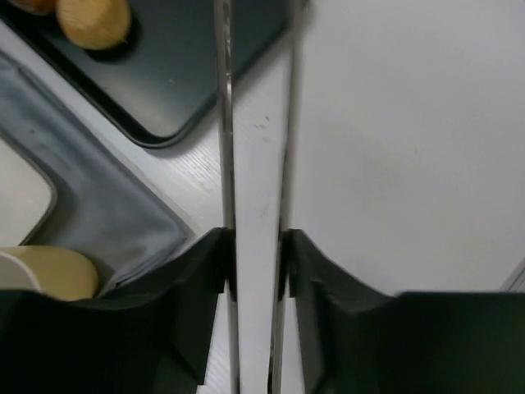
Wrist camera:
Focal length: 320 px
If a perception system reported the yellow mug seen at <59, 272>'s side relative to the gripper in the camera view without error, which side would it report, left or right? -> left
Suppose the white plate seen at <26, 189> gets bumped leftward in the photo. Does that move it toward the centre? -> no
If the black tray seen at <153, 84> were dragged vertically to the bottom of the photo, would the bottom-right quarter contain it? -> no
